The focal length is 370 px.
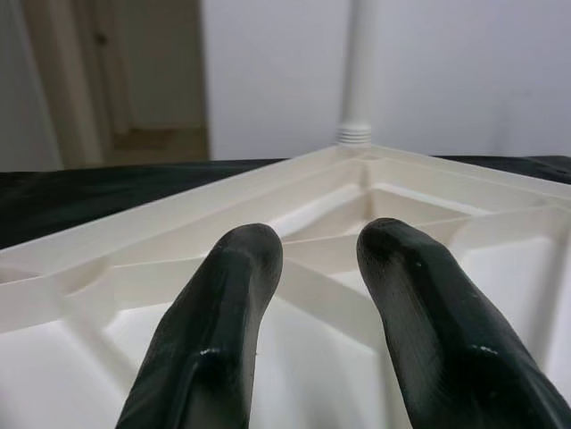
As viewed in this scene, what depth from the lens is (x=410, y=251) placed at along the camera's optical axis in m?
0.07

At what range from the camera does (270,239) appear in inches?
3.67

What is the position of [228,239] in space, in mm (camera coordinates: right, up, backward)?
(-14, -6, -85)

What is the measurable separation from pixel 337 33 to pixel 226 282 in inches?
21.01

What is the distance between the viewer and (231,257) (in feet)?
0.24

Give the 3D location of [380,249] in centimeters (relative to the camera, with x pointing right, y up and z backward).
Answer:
(2.2, -0.9, -8.6)

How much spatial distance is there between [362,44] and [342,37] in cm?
4.8

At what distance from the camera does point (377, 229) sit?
0.306 feet

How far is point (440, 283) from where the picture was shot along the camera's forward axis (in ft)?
0.21

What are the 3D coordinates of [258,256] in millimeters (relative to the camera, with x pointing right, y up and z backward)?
(-7, -10, -82)

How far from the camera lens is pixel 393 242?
0.268 ft

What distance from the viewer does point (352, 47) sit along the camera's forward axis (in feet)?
1.65

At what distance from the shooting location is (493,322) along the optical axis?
6.0cm

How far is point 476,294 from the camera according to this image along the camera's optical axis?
0.210ft
